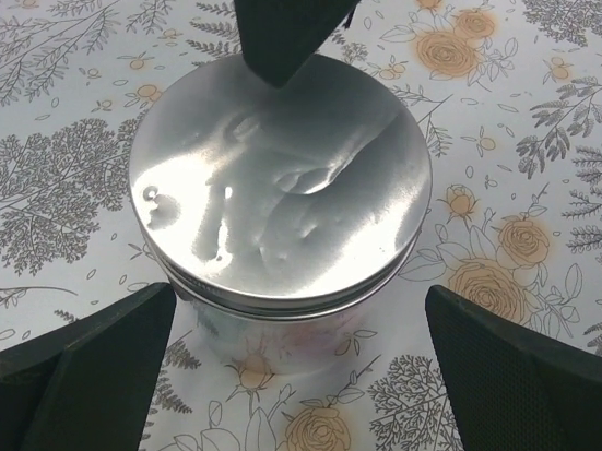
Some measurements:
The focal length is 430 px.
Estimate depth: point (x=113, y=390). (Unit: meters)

The depth is 0.103 meters.

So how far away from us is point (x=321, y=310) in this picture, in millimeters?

Roughly 103 millimeters from the viewpoint.

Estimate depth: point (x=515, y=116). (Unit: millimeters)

Point (x=515, y=116) sits about 268 millimeters away.

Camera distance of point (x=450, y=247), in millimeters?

221 millimeters or so.

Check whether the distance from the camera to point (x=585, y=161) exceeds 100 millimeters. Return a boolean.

True

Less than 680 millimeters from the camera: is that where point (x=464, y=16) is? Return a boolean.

True

